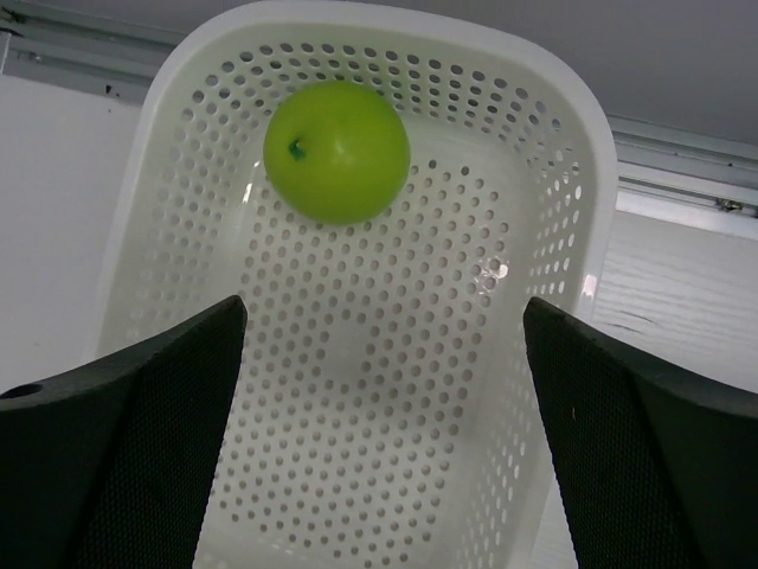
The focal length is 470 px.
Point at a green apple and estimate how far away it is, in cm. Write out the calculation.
Location: (336, 152)
Edges: (263, 152), (410, 152)
Size in pixels = 410 - 263 = 147 px
True size: about 8.0 cm
Depth = focal length * true size / size in pixels = 470 * 8.0 / 147 = 25.6 cm
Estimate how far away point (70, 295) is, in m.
0.33
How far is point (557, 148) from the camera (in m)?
0.23
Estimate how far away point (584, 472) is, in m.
0.10
